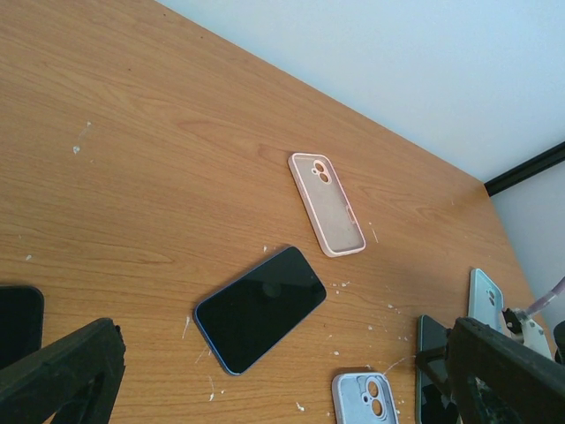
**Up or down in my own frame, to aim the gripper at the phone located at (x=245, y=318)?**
Down

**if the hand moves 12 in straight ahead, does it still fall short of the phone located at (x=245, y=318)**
No

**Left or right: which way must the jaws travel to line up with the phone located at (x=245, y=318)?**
Left

